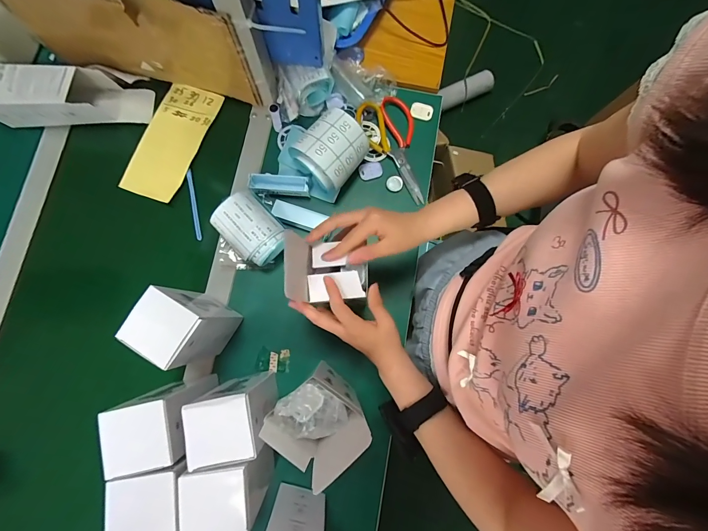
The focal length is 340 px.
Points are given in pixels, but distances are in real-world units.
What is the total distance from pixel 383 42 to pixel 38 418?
2.881 feet

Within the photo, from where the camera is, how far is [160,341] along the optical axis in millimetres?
385

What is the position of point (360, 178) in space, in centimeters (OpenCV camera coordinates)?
(1.1, -15.2, 59.4)

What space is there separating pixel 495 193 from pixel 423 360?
0.23m

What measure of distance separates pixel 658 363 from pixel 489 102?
1522 mm

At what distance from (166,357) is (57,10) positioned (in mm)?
514

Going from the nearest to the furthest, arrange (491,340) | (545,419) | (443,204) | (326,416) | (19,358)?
(545,419)
(491,340)
(326,416)
(443,204)
(19,358)

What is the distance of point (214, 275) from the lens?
0.55m

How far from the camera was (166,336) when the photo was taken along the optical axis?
0.39 m

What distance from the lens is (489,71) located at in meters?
1.36

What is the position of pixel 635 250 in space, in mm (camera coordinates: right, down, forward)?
(155, -8, 186)

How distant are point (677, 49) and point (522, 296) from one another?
0.19 meters

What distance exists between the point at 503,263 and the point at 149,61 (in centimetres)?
63.8

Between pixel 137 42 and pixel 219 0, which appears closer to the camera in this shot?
pixel 219 0

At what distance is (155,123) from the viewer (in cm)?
60.3

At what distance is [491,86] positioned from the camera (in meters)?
1.38

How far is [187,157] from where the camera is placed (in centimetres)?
59.9

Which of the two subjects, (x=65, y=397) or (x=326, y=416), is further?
(x=65, y=397)

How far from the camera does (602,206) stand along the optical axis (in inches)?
8.21

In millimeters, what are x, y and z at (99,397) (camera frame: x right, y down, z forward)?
(-464, 241, 618)

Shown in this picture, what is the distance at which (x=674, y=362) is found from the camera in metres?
0.16

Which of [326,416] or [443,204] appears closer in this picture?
[326,416]

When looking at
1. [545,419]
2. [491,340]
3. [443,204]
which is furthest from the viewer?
[443,204]
